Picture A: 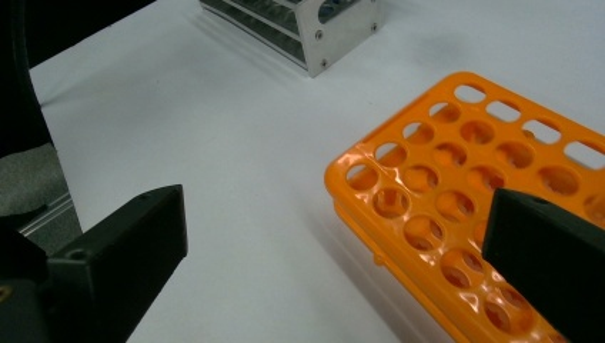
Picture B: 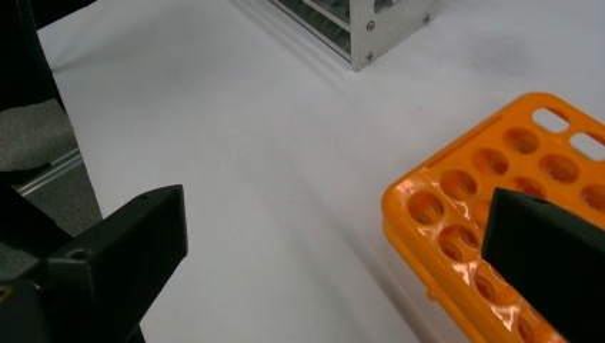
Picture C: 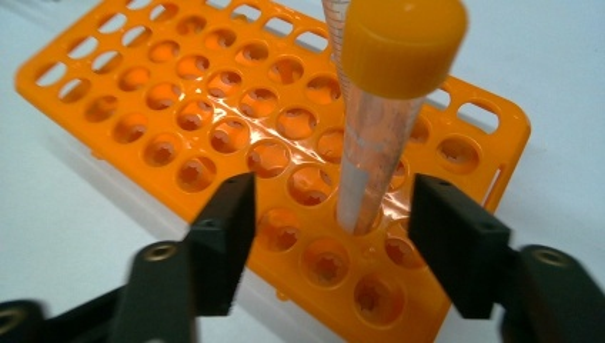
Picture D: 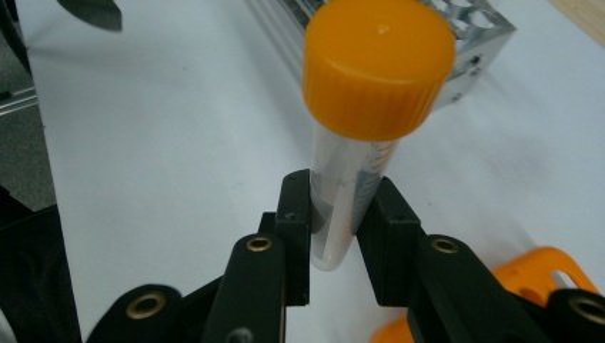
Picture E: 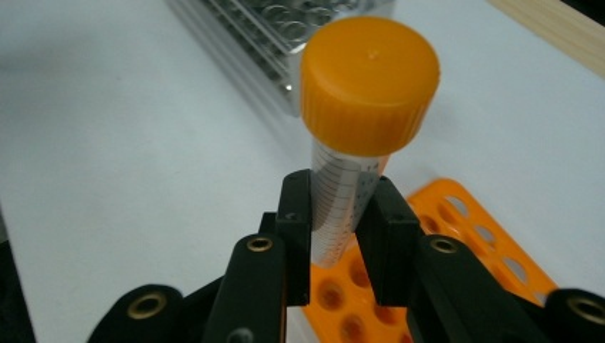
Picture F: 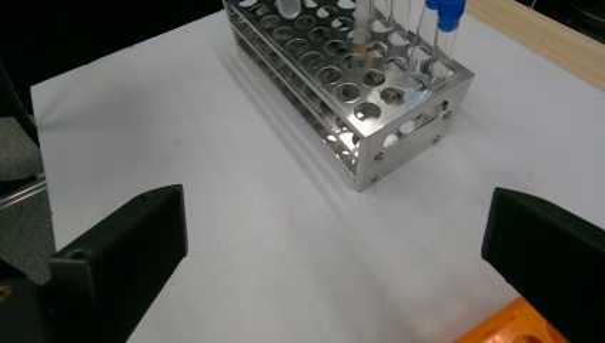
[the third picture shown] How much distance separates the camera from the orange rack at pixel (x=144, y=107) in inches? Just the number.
6.0

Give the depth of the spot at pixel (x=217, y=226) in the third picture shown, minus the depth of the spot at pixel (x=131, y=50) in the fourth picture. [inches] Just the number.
-9.2

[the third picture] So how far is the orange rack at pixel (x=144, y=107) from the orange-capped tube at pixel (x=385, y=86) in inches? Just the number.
5.4

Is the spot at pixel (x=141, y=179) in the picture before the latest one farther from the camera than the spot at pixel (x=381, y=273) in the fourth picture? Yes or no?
Yes.

